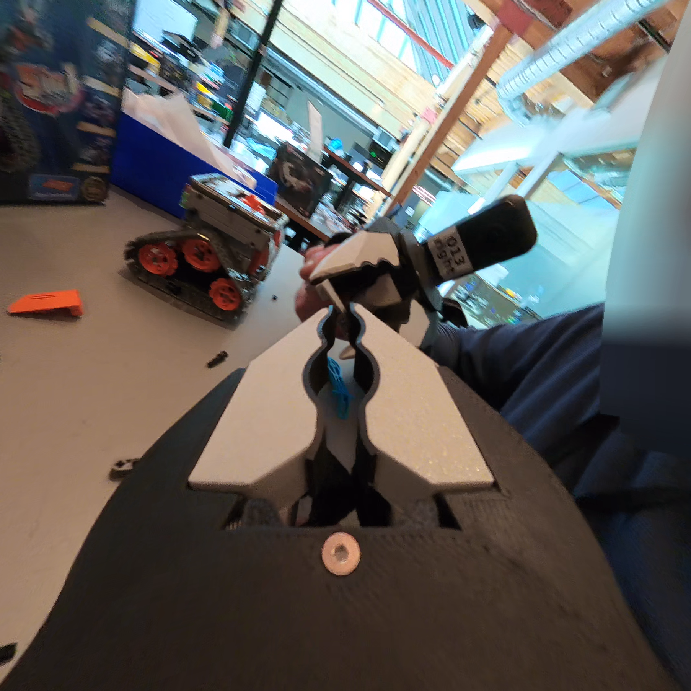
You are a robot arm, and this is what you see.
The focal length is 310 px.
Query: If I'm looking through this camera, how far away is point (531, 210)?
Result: 396.0 cm
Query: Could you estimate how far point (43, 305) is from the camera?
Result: 22.5 cm
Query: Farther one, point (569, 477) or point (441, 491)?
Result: point (569, 477)
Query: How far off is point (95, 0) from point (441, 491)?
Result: 47.0 cm
